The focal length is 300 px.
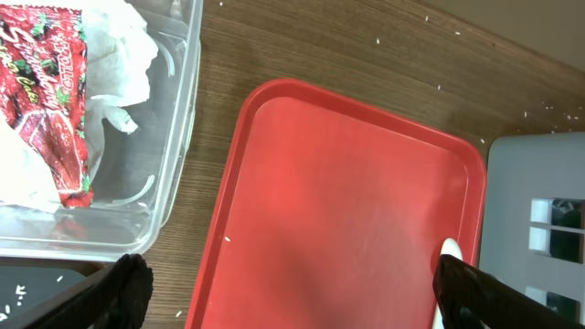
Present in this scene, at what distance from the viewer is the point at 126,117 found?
0.242m

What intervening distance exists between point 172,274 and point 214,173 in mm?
97

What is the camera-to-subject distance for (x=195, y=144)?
272 mm

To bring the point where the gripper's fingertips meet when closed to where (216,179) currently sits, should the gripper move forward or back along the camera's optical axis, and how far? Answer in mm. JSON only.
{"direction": "forward", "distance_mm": 181}

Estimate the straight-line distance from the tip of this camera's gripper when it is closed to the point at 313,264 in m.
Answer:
0.213

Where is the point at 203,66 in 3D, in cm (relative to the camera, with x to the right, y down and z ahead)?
(-8.4, -9.3, 27.8)

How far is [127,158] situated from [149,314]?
136 millimetres

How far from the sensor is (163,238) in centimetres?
26.0

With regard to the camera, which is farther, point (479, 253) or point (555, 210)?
point (479, 253)

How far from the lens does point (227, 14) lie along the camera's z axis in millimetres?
287

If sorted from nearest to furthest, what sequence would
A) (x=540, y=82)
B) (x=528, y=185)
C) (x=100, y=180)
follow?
(x=100, y=180), (x=528, y=185), (x=540, y=82)

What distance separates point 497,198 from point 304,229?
0.244 m

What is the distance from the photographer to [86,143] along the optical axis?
0.691 ft

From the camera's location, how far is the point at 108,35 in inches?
8.78

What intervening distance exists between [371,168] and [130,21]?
25.8 centimetres

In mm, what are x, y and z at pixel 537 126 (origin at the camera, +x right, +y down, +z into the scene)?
(334, -53, 401)

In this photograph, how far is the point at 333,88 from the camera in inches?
12.43

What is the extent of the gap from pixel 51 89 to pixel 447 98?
1.271 feet

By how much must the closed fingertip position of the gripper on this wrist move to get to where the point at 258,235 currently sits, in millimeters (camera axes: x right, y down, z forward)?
(-32, 33, 187)

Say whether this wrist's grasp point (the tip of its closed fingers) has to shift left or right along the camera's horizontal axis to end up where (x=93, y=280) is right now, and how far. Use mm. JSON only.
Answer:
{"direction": "left", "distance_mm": 49}

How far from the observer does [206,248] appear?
256 millimetres

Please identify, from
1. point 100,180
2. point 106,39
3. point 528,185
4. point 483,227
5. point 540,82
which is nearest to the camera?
point 106,39

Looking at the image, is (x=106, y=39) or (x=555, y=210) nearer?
(x=106, y=39)

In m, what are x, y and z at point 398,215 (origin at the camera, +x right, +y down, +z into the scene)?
(0.116, 0.055, 0.328)

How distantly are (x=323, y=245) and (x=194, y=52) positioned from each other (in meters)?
0.222

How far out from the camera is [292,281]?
290 mm

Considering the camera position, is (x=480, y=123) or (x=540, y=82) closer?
(x=480, y=123)
